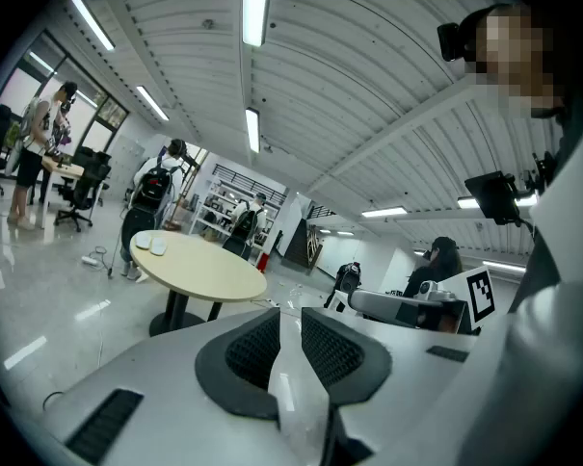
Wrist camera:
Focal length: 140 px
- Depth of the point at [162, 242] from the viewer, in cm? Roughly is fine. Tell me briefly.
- Looks like 78 centimeters.
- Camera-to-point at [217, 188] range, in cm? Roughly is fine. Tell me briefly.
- Roughly 364 centimeters from the viewpoint.
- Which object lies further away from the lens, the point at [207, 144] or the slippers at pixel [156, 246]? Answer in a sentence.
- I think the point at [207, 144].
